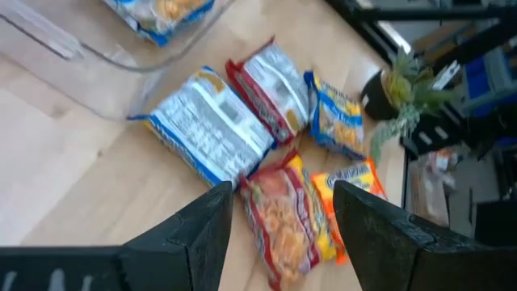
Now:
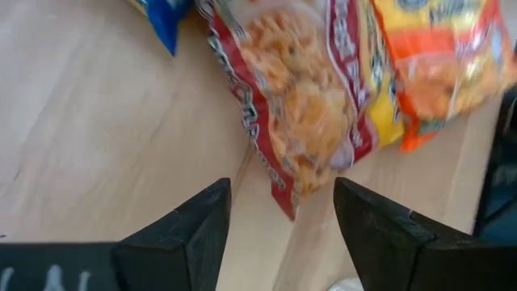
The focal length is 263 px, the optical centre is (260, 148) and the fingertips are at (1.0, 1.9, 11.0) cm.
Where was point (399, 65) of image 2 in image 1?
[330, 216]
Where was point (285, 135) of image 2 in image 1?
[277, 252]
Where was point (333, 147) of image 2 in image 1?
[299, 260]
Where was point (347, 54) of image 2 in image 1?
[304, 216]
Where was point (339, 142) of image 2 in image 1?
[302, 257]
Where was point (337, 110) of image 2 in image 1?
[300, 241]
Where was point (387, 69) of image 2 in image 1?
[324, 219]
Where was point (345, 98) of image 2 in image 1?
[303, 236]
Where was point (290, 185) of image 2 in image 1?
[279, 279]
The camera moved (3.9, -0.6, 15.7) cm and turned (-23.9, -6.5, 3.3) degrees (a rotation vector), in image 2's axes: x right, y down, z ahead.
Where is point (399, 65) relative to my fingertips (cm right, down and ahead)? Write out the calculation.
Match in image 1: (330, 216)
Lens distortion: small
With the camera's turn undone = (330, 216) rotated by (23.9, 6.5, -3.3) degrees = (363, 100)
Disparity in x = 363 - 399 = -36 px
Pixels from centre = 363 - 260 = 103 px
Depth = (focal length * move right - pixels from centre * move ahead) / disparity = (263 * 3.9 - 103 * 15.7) / (-36) = (1025.7 - 1617.1) / (-36) = -591.4 / (-36) = 16.4 cm
Right of the camera = (x - centre x) * depth / focal length = (399 - 260) * 16.4 / 263 = 8.7 cm
Down from the camera = (y - centre y) * depth / focal length = (65 - 148) * 16.4 / 263 = -5.2 cm
From the fingertips = (right, down, depth) - fingertips = (8.7, -5.2, 16.4) - (1.0, 1.9, 11.0) = (7.7, -7.1, 5.4) cm
Would the fingertips close on that exact spot? no
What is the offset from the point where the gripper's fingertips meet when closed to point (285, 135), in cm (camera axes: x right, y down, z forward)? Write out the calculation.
Match in image 1: (277, 252)
Lens distortion: small
With the camera's turn undone = (277, 252) rotated by (23.9, 6.5, -3.3) degrees = (308, 136)
Disparity in x = 308 - 285 = 23 px
Pixels from centre = 308 - 260 = 48 px
Depth = (focal length * move right - pixels from centre * move ahead) / disparity = (263 * 3.9 - 48 * 15.7) / 23 = (1025.7 - 753.6) / 23 = 272.1 / 23 = 11.8 cm
Right of the camera = (x - centre x) * depth / focal length = (285 - 260) * 11.8 / 263 = 1.1 cm
Down from the camera = (y - centre y) * depth / focal length = (135 - 148) * 11.8 / 263 = -0.6 cm
From the fingertips = (right, down, depth) - fingertips = (1.1, -0.6, 11.8) - (1.0, 1.9, 11.0) = (0.1, -2.5, 0.8) cm
Would the fingertips close on that exact spot? no
